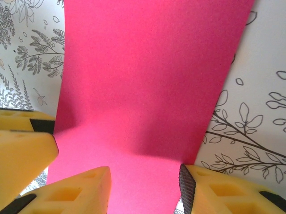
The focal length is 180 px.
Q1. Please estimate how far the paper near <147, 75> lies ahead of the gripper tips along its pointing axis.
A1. Roughly 1.4cm.

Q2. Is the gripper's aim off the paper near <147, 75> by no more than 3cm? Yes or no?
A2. No.

